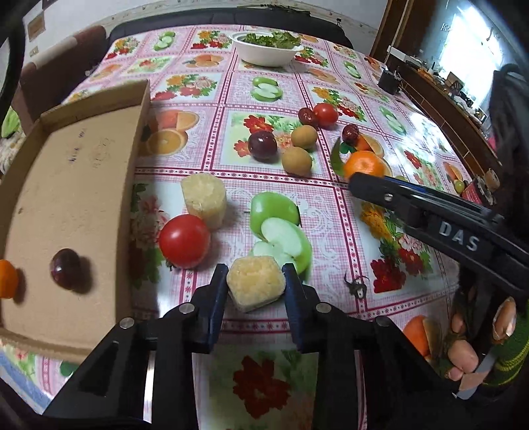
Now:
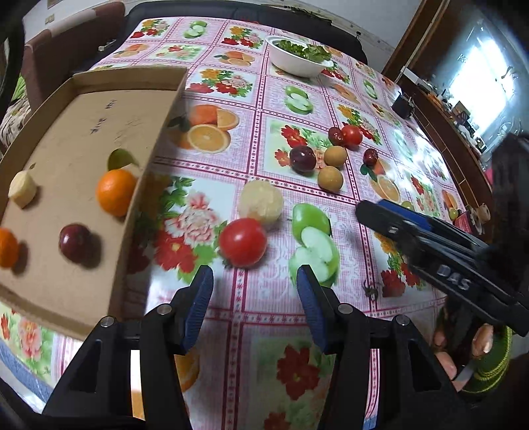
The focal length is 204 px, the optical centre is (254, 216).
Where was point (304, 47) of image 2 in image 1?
[270, 37]
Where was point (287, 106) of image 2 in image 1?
[253, 97]
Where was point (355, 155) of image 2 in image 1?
[333, 134]
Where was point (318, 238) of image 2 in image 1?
[283, 230]
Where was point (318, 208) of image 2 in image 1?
[284, 195]
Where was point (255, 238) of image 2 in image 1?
[192, 236]
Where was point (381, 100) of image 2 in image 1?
[365, 79]
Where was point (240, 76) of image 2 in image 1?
[206, 77]
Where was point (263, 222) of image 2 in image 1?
[204, 217]
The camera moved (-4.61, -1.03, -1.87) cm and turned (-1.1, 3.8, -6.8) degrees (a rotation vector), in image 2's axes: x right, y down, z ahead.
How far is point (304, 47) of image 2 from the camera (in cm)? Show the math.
Match in image 1: (270, 37)
Lens distortion: too large to triangulate
Estimated depth: about 31.5 cm
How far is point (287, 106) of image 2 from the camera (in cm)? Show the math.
Match in image 1: (253, 97)
Lens distortion: too large to triangulate
Estimated depth: about 26.6 cm
